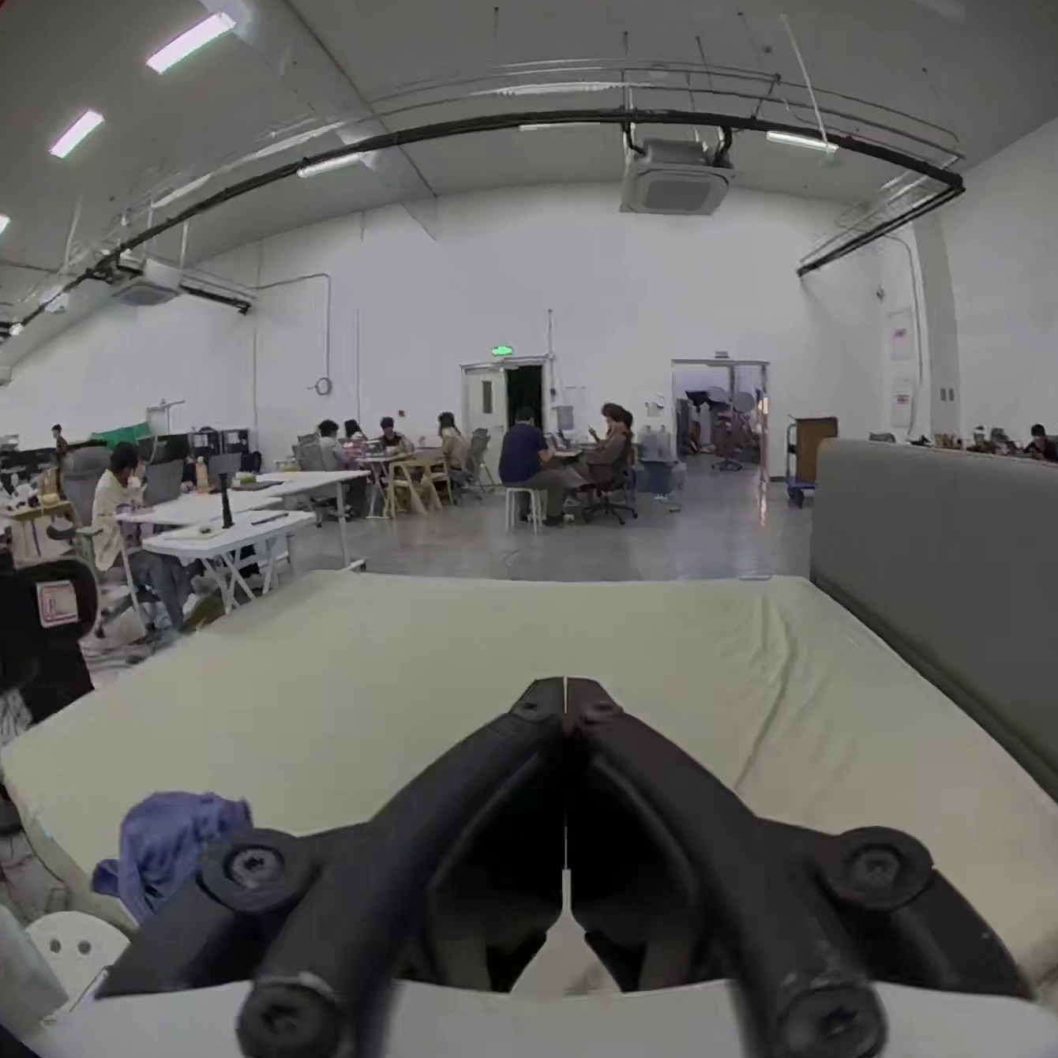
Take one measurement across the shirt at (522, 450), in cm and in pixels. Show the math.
Real span ≈ 58.7 cm
Endpoints: (515, 483), (529, 423)
Span in pixels = √((529 - 515)² + (483 - 423)²) = 62 px
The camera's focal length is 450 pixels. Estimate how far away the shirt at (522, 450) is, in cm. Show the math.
Depth = focal length · real span / span in pixels = 450 · 58.7 / 62 = 426.0 cm
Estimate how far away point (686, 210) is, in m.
3.971
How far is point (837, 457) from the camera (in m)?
1.283
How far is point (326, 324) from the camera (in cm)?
723.1
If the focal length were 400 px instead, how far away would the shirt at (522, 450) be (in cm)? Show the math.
Depth = focal length · real span / span in pixels = 400 · 58.7 / 62 = 378.7 cm
